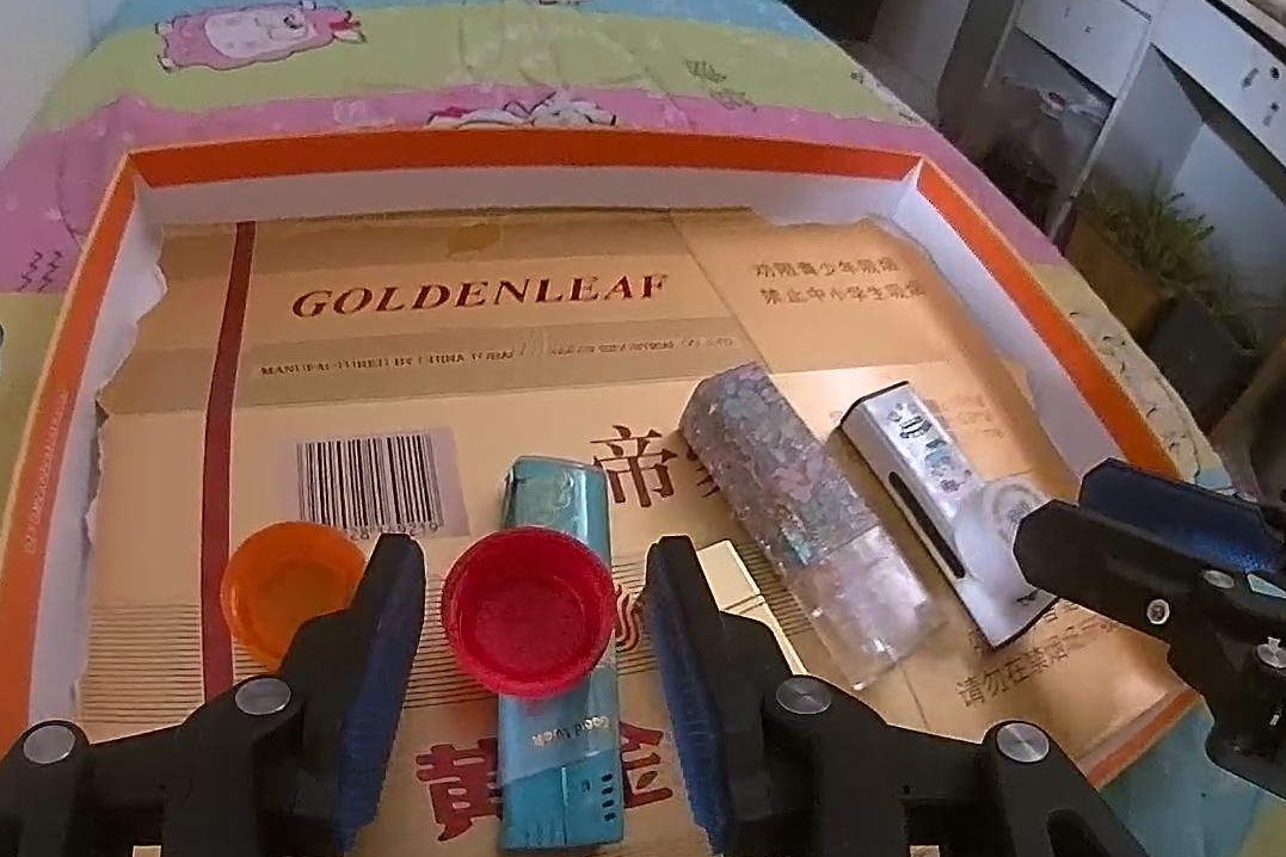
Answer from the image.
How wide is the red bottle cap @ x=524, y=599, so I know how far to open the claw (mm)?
30 millimeters
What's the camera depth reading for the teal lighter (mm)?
117 millimeters
